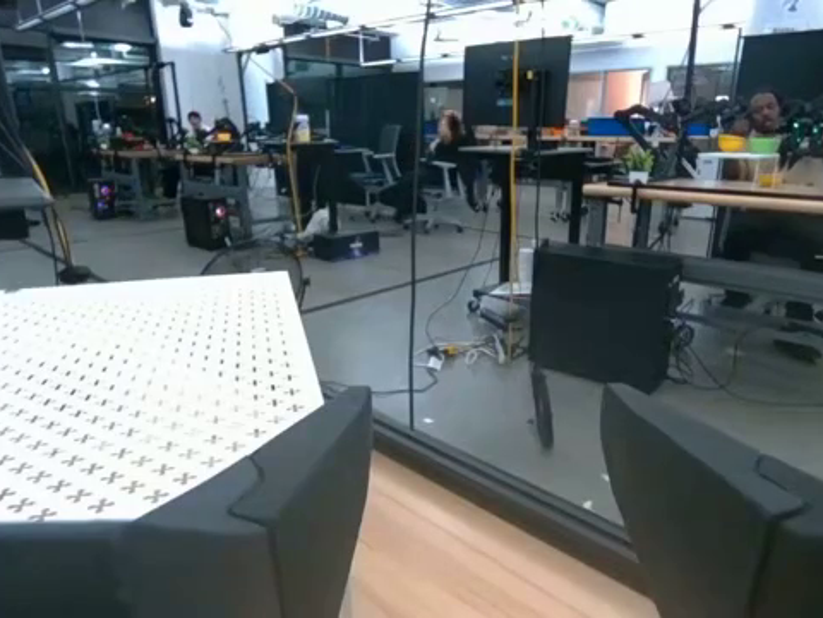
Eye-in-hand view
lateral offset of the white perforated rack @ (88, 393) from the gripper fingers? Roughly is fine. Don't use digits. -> seven inches to the left
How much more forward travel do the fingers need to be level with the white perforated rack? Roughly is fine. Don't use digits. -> five inches
